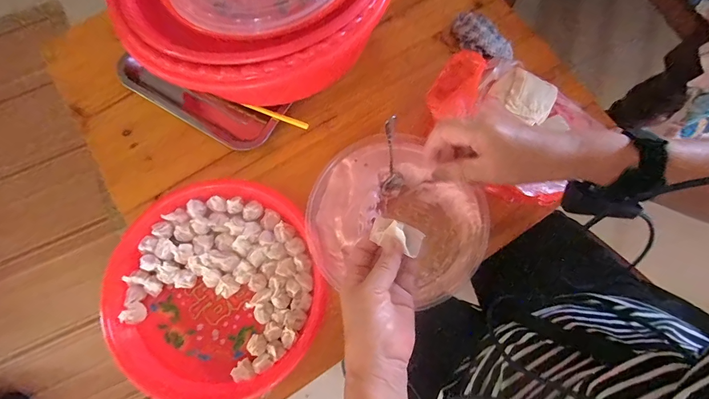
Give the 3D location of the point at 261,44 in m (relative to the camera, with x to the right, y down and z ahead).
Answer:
(-0.101, -0.169, 0.400)

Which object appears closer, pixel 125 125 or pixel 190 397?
pixel 190 397

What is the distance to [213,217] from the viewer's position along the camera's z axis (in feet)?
1.69

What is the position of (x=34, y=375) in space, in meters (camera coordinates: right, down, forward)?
(-0.936, 0.516, 1.081)

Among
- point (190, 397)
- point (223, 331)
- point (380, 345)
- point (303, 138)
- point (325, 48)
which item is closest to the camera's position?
point (380, 345)

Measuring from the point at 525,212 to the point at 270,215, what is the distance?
357mm

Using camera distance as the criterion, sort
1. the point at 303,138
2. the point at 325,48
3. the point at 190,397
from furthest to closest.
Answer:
the point at 303,138 → the point at 190,397 → the point at 325,48

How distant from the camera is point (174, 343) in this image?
49.1 centimetres

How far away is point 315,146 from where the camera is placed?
21.83 inches

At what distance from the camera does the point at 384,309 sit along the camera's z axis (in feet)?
1.08

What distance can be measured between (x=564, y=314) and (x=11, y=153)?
1.77 metres

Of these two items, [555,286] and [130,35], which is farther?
[555,286]

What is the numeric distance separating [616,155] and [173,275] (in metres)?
0.52

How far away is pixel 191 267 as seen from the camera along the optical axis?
484 mm

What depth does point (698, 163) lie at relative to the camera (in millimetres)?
328

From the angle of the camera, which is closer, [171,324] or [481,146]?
[481,146]

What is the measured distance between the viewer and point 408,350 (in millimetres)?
332

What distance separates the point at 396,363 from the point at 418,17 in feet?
1.83

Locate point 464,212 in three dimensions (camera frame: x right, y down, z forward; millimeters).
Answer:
(148, 17, 477)

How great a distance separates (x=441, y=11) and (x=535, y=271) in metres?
0.47

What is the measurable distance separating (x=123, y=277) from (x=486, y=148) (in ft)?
1.56

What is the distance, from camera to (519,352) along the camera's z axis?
15.17 inches

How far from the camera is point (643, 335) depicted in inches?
14.08
